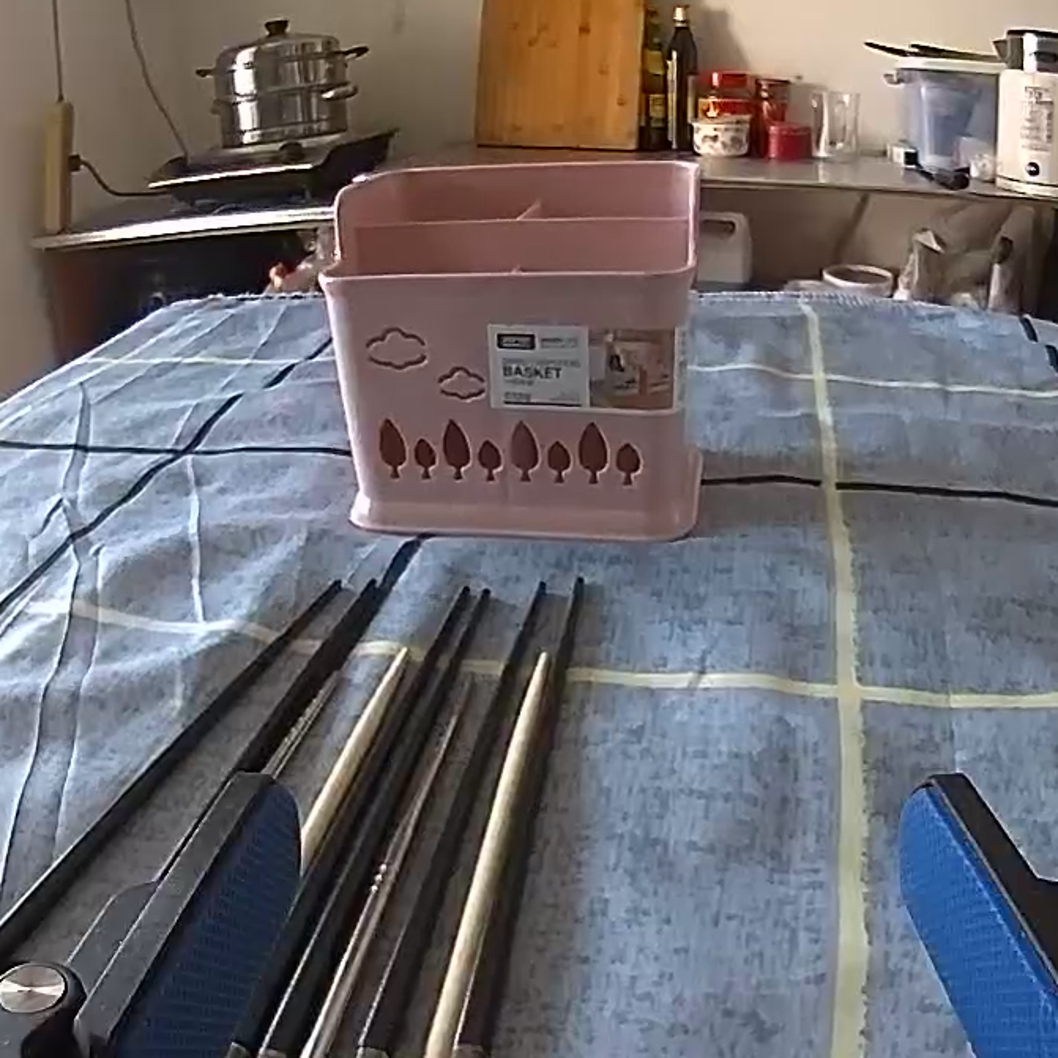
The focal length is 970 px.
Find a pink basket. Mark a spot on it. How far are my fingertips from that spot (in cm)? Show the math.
Where the fingertips would meet: pixel (599, 808), depth: about 12.9 cm
Pink basket: pixel (505, 309), depth: about 35.7 cm
Ahead = object depth - fingertip depth = 35.7 - 12.9 = 22.8 cm
Right of the fingertips: about -3.3 cm
Down from the fingertips: about -12.3 cm
Total distance = sqrt(ahead^2 + right^2 + down^2) = sqrt(22.8^2 + (-3.3)^2 + (-12.3)^2) = 26.1 cm
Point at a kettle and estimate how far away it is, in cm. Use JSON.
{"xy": [1049, 96], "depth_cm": 112.5}
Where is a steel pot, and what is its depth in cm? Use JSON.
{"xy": [278, 89], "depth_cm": 144.6}
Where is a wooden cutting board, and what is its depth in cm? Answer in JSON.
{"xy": [558, 60], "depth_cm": 159.9}
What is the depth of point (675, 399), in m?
0.372
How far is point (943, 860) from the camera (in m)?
0.100
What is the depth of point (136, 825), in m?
0.250
